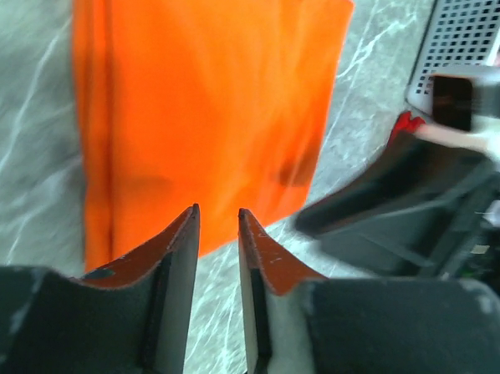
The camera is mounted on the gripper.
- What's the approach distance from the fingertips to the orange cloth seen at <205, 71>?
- Approximately 9.8 cm.
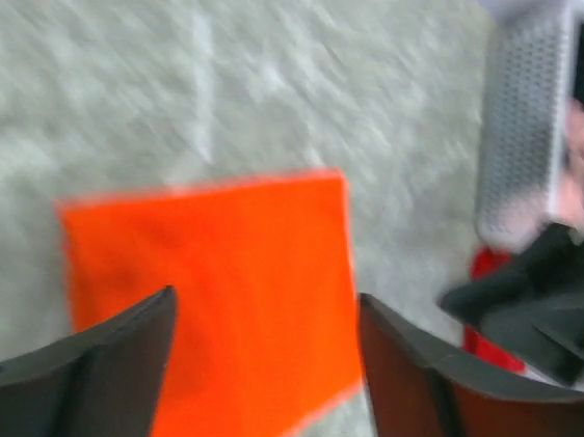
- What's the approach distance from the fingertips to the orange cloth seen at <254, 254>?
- Approximately 11.0 cm.
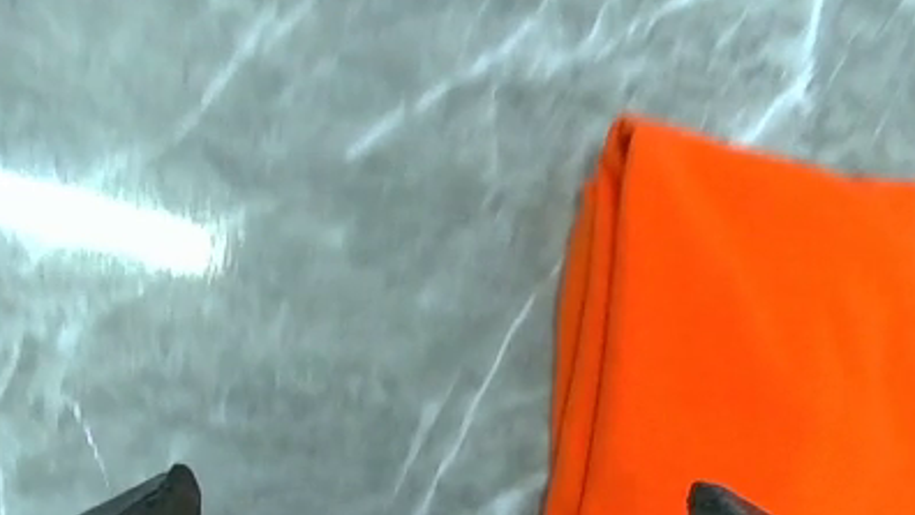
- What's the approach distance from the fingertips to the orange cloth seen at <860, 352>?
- Approximately 14.4 cm.
